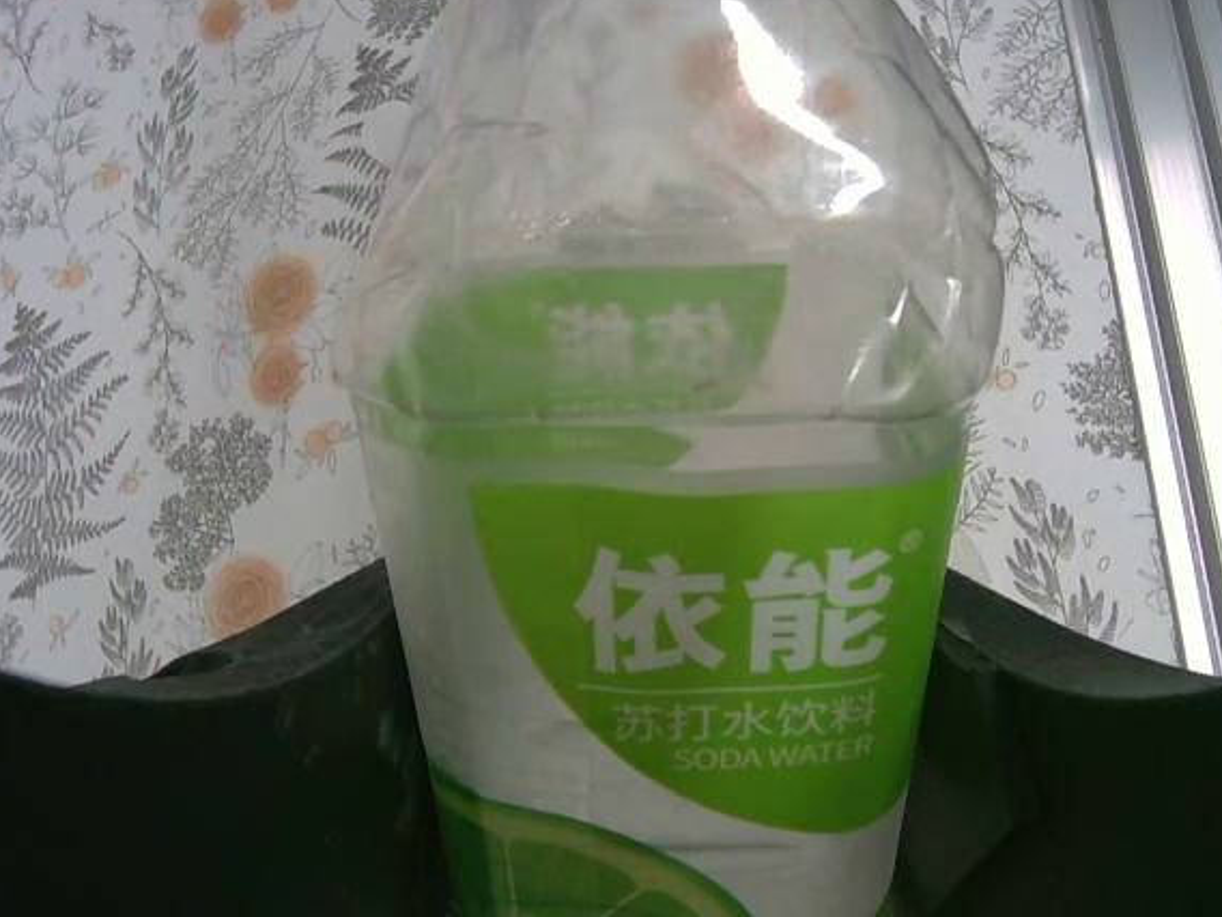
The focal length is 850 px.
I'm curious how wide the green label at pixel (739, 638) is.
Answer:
Roughly 1.4 inches.
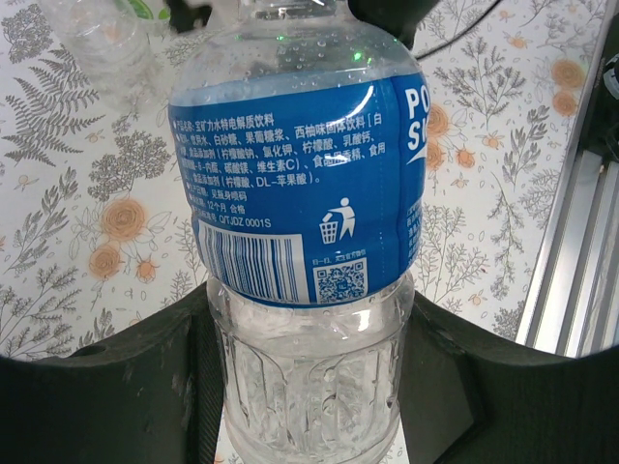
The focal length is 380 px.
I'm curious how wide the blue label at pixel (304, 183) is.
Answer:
Roughly 2.1 inches.
